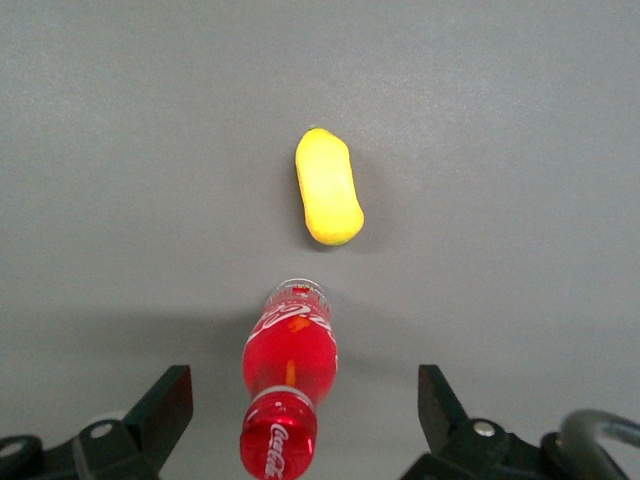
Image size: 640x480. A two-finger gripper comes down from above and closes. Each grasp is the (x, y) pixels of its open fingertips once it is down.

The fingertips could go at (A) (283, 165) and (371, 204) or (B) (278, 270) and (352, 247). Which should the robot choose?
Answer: A

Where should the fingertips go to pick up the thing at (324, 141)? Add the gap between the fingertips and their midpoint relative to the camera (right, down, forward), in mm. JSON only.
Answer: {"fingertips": [[287, 196], [363, 179]], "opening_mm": 59, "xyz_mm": [1, -39, 290]}

